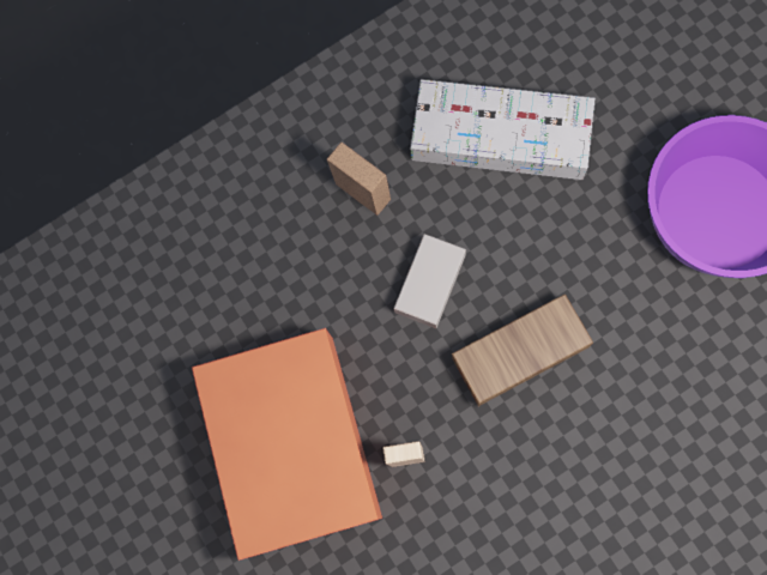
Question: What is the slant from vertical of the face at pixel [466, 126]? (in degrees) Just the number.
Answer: 90

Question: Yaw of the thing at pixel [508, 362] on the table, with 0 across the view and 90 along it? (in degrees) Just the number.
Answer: 28

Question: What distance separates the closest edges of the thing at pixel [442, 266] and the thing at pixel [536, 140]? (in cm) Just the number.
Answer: 7

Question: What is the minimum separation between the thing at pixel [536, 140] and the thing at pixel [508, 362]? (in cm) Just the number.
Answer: 10

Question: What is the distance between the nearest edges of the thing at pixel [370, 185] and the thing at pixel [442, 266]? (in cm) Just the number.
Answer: 4

